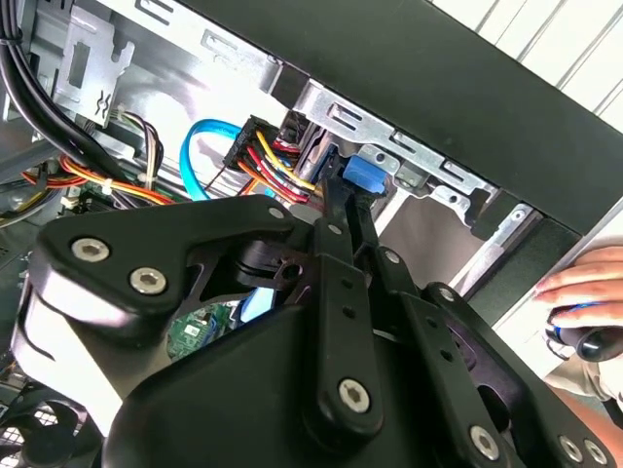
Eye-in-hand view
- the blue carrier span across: 1.1 cm
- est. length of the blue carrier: 1.7 cm
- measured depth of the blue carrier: 15.1 cm
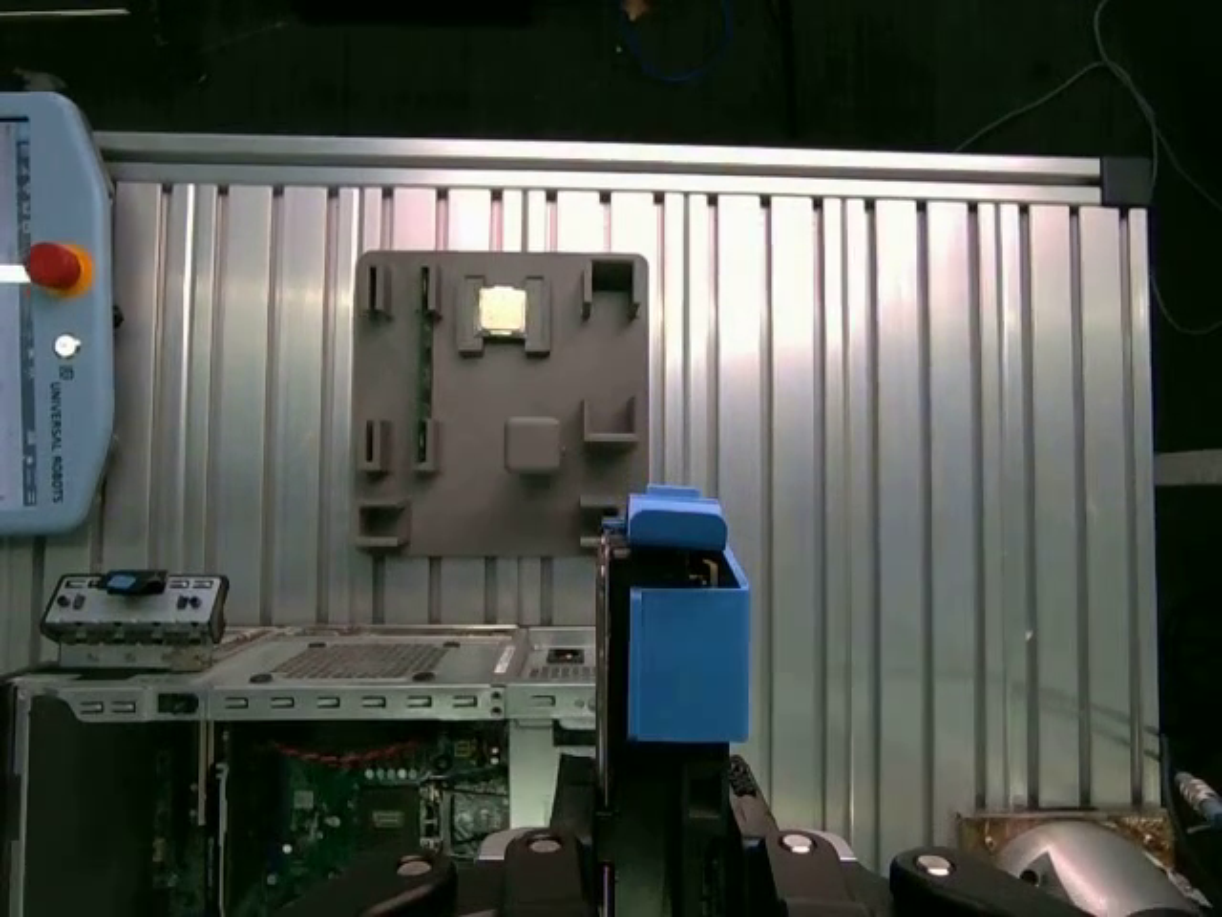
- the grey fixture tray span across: 20.8 cm
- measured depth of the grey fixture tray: 53.6 cm
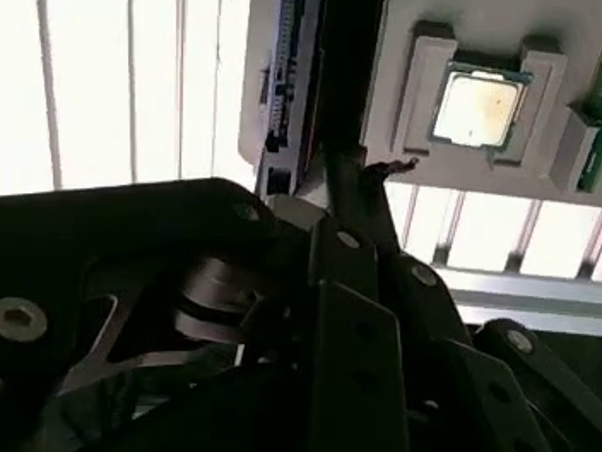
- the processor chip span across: 3.4 cm
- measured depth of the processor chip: 29.4 cm
